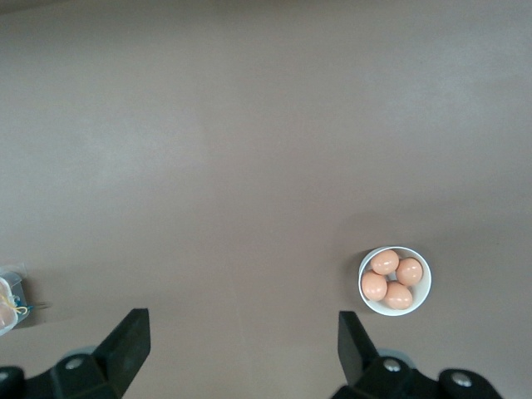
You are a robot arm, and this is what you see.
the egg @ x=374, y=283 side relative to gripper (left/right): right
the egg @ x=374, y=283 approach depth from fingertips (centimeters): 34.2
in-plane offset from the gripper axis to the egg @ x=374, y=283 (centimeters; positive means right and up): [18.6, -11.4]
